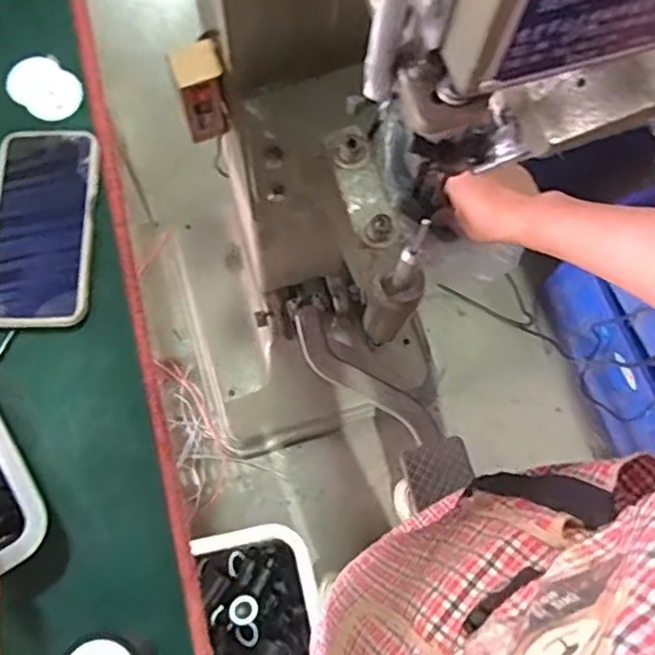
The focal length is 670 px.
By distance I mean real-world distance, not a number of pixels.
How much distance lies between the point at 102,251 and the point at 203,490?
911 mm

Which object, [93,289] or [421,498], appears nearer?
[93,289]

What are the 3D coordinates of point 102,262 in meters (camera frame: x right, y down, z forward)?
(-0.180, -0.052, 0.528)

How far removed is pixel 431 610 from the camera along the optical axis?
0.44m

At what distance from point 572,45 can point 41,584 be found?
1.523 ft

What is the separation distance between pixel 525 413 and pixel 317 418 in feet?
1.47

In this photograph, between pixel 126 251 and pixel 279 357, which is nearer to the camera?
pixel 126 251

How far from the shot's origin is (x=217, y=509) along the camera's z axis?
134.0 centimetres

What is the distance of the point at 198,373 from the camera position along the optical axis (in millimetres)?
1390

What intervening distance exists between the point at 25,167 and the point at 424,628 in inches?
18.04

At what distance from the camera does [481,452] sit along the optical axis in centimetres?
141.1

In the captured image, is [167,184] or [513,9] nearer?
[513,9]

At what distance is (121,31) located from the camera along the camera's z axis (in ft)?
5.46

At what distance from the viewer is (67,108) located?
0.56m

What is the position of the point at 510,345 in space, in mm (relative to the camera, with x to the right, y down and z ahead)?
(402, 39, 1479)

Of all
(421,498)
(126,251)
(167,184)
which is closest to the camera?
(126,251)

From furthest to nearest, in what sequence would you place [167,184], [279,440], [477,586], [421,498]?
[167,184], [279,440], [421,498], [477,586]

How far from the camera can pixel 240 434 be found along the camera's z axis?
133.1 cm

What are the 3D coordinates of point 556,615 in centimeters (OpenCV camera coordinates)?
(10.0, 12.6, 29.6)

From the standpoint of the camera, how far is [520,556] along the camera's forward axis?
16.98 inches

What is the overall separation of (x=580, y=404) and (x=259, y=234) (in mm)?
856

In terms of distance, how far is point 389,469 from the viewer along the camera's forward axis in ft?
4.51

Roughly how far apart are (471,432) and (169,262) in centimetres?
74.8
